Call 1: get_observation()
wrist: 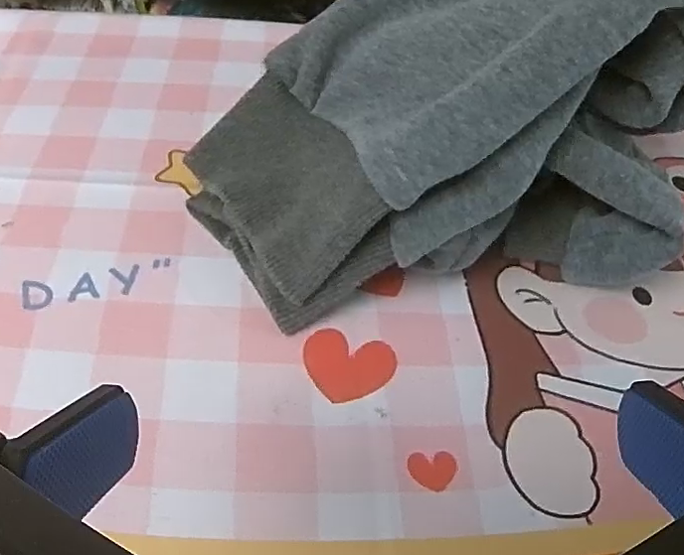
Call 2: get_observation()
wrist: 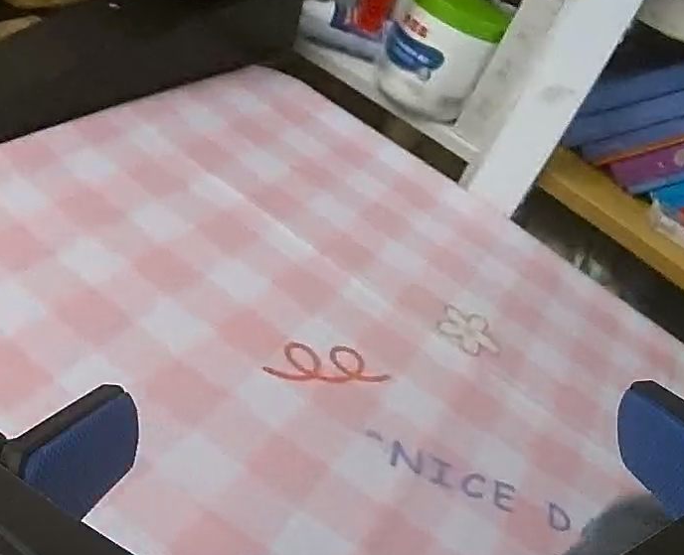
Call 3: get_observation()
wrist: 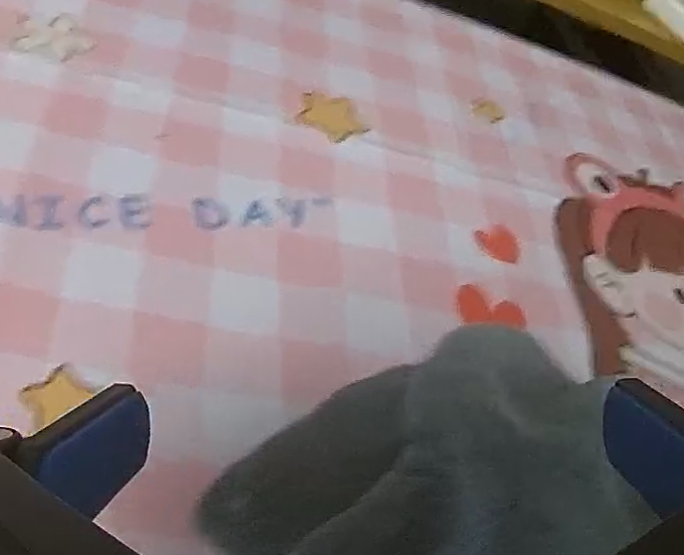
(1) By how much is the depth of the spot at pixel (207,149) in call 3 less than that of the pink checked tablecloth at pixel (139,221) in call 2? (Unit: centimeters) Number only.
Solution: 5.8
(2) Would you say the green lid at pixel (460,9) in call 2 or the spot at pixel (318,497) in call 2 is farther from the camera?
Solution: green lid at pixel (460,9) in call 2
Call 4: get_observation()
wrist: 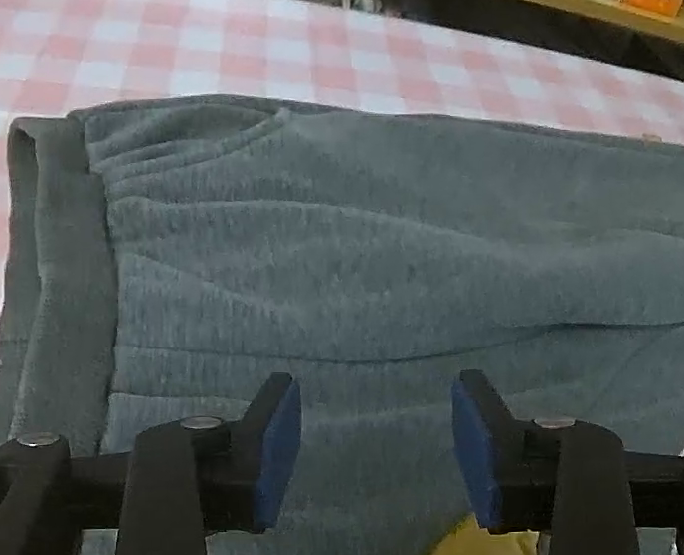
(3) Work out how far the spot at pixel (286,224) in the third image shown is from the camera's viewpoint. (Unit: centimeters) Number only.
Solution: 29.9
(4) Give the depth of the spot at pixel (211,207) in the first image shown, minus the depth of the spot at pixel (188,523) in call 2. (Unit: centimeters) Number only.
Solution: 4.8
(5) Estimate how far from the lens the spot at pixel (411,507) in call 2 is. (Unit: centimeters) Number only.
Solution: 30.3
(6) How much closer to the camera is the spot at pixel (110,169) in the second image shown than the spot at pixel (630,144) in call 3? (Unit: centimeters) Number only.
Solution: 7.6
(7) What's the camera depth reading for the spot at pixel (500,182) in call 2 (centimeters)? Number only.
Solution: 53.2
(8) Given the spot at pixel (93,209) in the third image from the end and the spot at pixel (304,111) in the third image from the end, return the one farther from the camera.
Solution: spot at pixel (304,111) in the third image from the end
